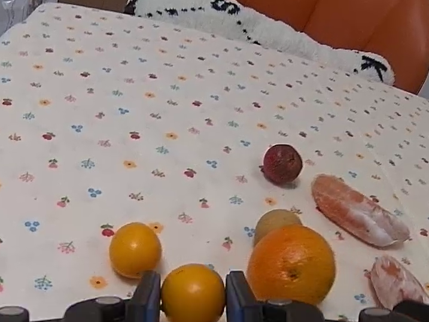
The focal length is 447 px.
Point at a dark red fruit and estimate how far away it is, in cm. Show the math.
Pixel: (283, 164)
Edges: (272, 183), (291, 145)
Span in pixels = sqrt((291 - 272)**2 + (183 - 145)**2) = 42 px
True span ~ 2.7 cm
Distance from the camera = focal length * true span / span in pixels = 447 * 2.7 / 42 = 28.7 cm
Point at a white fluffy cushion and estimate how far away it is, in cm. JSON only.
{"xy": [261, 28], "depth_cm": 71.9}
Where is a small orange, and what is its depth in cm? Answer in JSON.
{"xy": [193, 291], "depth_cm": 13.8}
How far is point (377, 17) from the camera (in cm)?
73.8
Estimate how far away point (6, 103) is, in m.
0.274
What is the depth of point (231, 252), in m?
0.233
